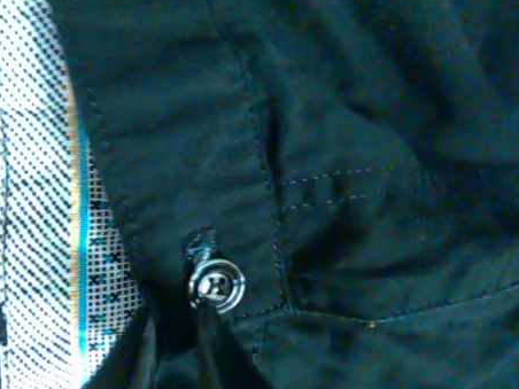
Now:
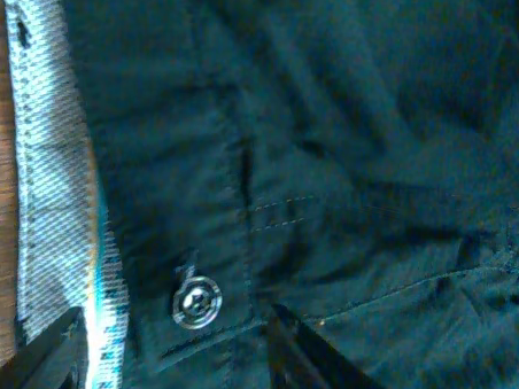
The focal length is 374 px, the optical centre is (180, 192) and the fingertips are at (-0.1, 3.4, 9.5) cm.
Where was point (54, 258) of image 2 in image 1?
[31, 238]
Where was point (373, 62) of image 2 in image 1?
out of view
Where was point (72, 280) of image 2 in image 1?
[53, 262]
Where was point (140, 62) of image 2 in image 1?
[135, 12]
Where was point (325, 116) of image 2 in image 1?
[373, 71]
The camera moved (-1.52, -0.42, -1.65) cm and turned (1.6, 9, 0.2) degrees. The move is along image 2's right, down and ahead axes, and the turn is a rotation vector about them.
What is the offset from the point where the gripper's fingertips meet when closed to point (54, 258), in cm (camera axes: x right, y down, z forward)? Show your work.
Match in image 1: (31, 238)
Lens distortion: small
Corrected for the turn = (31, 238) rotated by (-1.6, -9, -0.2) degrees = (-43, 253)
Shift in x = -43 - 54 = -97 px
Pixels from centre = -43 - 180 = -223 px
Depth = (focal length * move right - pixels from centre * move ahead) / shift = (374 * (-1.52) - (-223) * (-1.65)) / (-97) = (-568.48 - 367.95) / (-97) = -936.43 / (-97) = 9.7 cm
Right of the camera = (x - centre x) * depth / focal length = (54 - 180) * 9.7 / 374 = -3.3 cm
Down from the camera = (y - centre y) * depth / focal length = (258 - 192) * 9.7 / 374 = 1.7 cm
Offset = (right, down, depth) - fingertips = (-3.3, 1.7, 9.7) - (-0.1, 3.4, 9.5) = (-3.2, -1.7, 0.2) cm
Would closing now pinch that exact spot? maybe
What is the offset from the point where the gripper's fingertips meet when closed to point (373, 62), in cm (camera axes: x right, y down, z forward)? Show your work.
Match in image 1: out of view, so can't triangulate
Depth ~ 14.6 cm
Right of the camera = (x - centre x) * depth / focal length = (373 - 180) * 14.6 / 374 = 7.5 cm
Down from the camera = (y - centre y) * depth / focal length = (62 - 192) * 14.6 / 374 = -5.1 cm
Offset = (right, down, depth) - fingertips = (7.5, -5.1, 14.6) - (-0.1, 3.4, 9.5) = (7.6, -8.5, 5.1) cm
Would closing now pinch that exact spot? no
